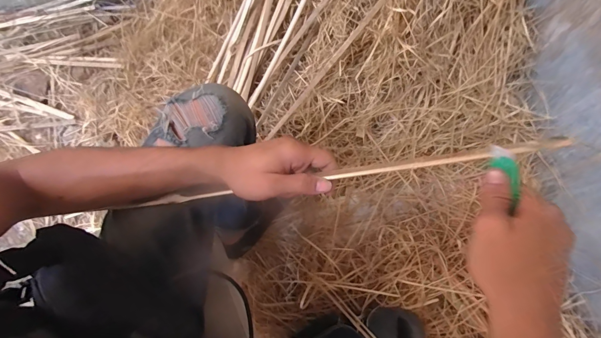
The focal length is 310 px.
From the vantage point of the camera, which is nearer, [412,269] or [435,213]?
[412,269]

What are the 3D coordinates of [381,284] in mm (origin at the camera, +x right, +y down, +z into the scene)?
(196, 278, 745)

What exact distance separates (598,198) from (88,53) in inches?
54.54

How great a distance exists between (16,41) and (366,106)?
1119 millimetres

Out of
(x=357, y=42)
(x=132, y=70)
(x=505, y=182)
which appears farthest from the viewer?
(x=132, y=70)

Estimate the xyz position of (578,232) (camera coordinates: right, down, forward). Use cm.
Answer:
(61.4, 14.1, 68.2)

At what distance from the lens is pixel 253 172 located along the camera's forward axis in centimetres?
33.7

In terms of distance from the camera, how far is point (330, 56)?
2.319ft

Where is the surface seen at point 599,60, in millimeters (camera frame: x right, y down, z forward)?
(575, -209, 595)

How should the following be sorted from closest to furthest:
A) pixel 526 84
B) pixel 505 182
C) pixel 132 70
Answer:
1. pixel 505 182
2. pixel 526 84
3. pixel 132 70

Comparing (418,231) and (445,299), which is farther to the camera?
(418,231)

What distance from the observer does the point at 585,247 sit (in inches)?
26.45

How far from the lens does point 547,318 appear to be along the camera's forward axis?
0.226m

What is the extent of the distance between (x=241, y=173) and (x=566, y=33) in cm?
75.0

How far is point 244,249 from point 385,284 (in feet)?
1.174

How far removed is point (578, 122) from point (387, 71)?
16.24 inches

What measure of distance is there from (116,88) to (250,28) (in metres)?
0.463

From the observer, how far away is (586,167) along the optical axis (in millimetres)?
652

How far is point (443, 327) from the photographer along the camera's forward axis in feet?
2.231

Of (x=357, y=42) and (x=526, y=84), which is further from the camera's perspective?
(x=526, y=84)

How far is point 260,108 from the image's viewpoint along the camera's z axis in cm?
76.7

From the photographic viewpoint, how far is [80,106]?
0.931 m

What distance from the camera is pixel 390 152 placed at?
849 millimetres
